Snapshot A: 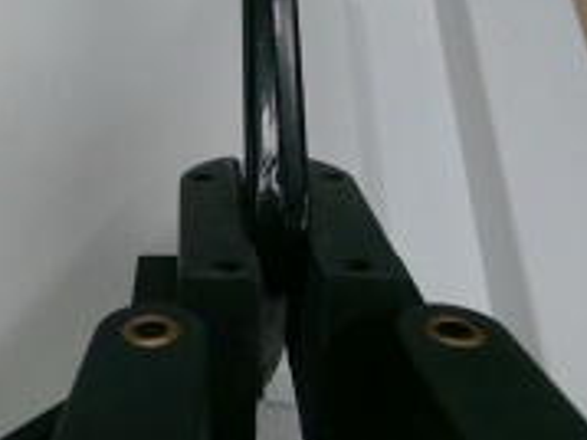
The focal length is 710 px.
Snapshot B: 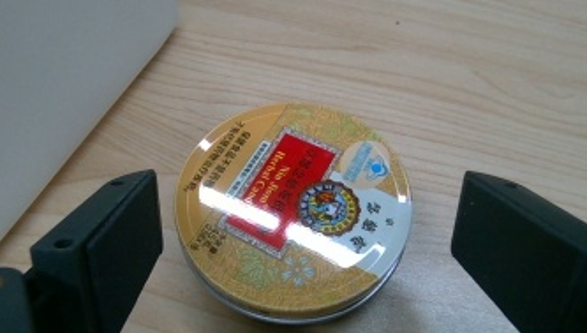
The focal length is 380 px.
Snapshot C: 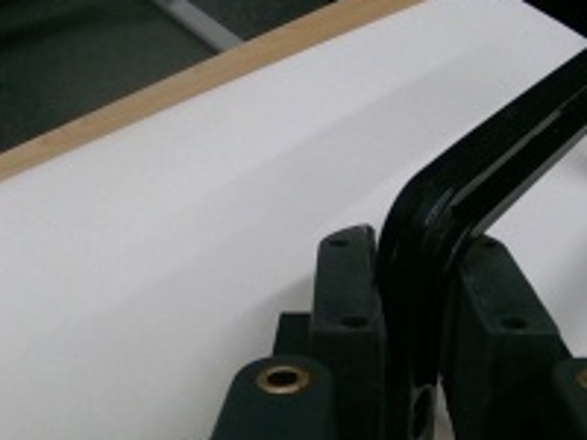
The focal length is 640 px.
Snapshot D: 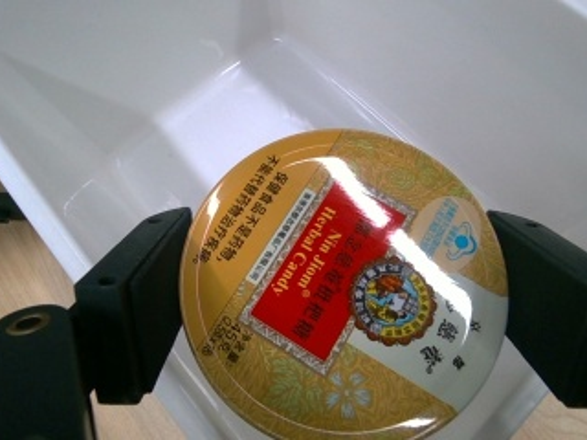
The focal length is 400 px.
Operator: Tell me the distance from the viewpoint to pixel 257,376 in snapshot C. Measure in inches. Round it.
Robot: About 3 in
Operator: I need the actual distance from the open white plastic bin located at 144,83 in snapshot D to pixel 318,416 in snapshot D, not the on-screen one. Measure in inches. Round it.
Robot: About 9 in
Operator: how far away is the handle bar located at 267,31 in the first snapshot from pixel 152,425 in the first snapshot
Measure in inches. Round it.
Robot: About 2 in
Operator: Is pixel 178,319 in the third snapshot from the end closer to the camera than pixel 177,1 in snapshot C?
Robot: Yes
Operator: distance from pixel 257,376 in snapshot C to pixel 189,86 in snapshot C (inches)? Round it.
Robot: About 16 in
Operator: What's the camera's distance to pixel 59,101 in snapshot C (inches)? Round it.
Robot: About 58 in
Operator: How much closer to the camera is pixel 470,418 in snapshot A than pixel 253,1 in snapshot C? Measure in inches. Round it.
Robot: 68 in
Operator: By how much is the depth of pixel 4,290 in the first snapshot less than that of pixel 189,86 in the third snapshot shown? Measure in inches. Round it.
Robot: 14 in
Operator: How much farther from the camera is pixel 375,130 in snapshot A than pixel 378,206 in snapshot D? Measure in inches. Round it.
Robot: 4 in
